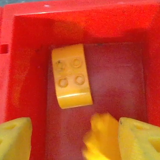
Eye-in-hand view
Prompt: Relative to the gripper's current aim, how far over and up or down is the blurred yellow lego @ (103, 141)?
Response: 22 mm right and 47 mm down.

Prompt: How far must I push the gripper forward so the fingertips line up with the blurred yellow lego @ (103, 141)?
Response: Approximately 30 mm.

